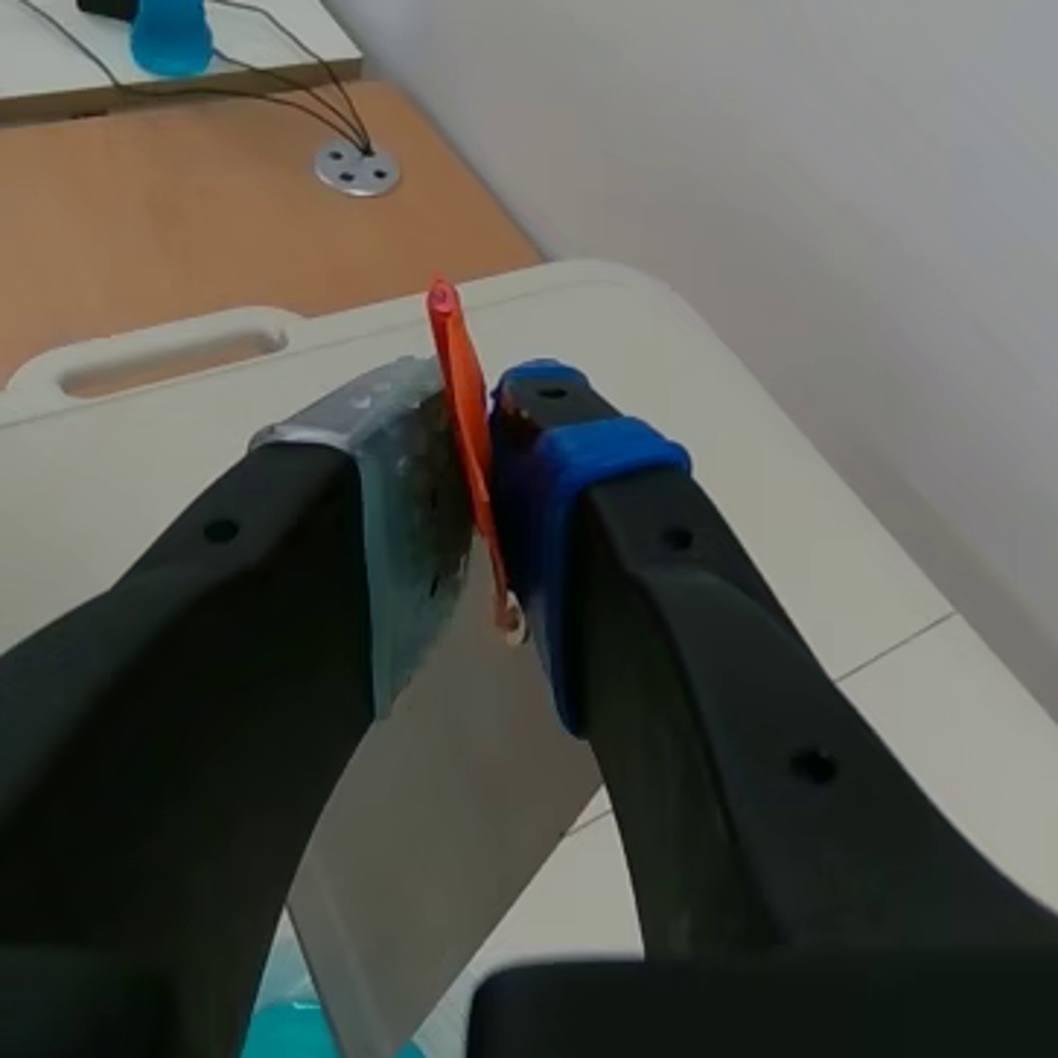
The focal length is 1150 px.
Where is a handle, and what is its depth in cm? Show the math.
Position in the image: (74, 371)
Edges: (9, 387), (304, 321)
Span in pixels = √((304 − 9)² + (387 − 321)²) = 302 px
True span ≈ 13.0 cm
Distance from the camera = focal length × true span ÷ span in pixels = 1150 × 13.0 ÷ 302 = 49.5 cm
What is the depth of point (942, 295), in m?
0.660
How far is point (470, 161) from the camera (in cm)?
101.7
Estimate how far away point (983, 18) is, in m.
0.595
